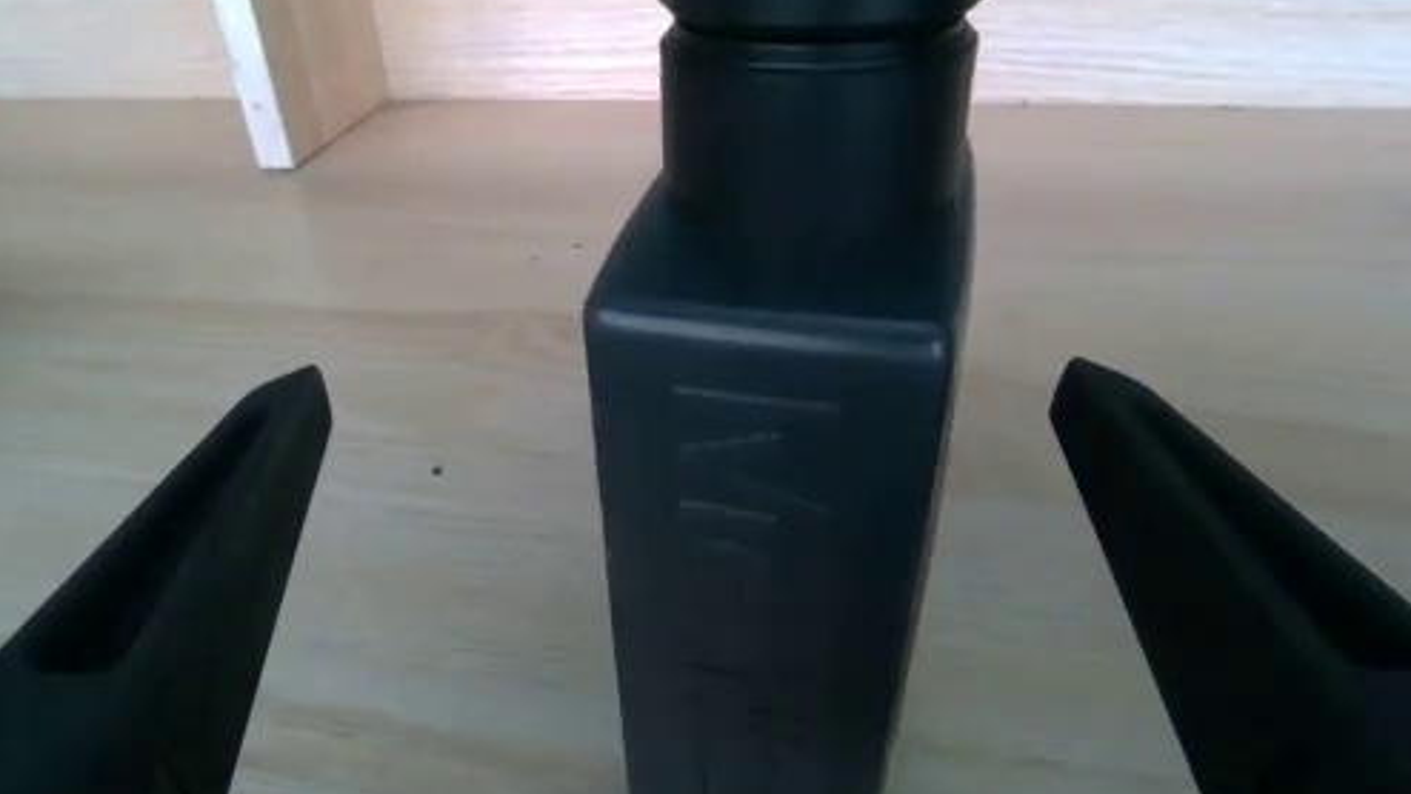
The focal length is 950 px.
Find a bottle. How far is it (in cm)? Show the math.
Pixel: (775, 489)
Edge pixels: (589, 387), (953, 417)
Size in pixels = √((953 - 589)² + (417 - 387)²) = 365 px
Physical size ≈ 3.1 cm
Distance from the camera = focal length · physical size / size in pixels = 950 · 3.1 / 365 = 8.1 cm
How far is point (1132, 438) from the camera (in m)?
0.102
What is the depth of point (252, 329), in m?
0.294
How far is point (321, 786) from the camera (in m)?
0.159
